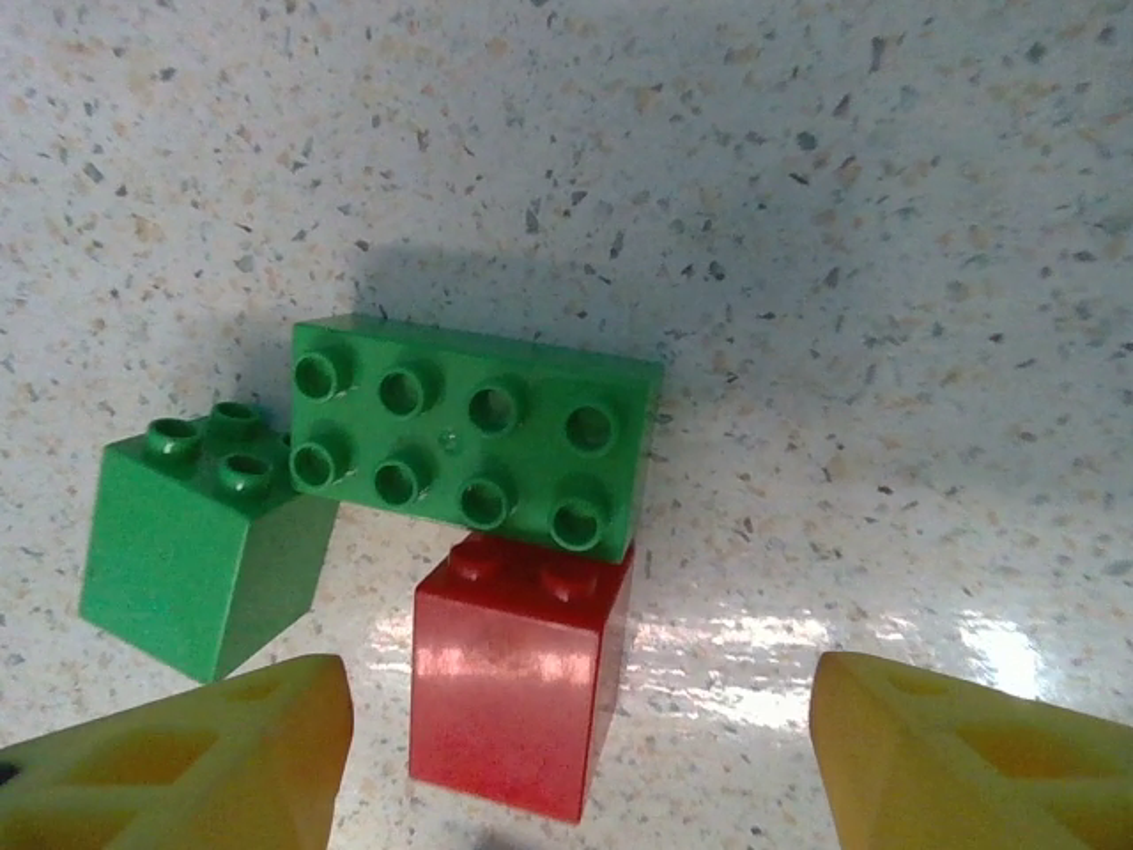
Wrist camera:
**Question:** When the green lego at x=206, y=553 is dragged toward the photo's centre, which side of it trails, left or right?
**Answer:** left

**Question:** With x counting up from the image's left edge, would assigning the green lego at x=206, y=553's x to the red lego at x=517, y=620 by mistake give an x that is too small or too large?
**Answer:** too small

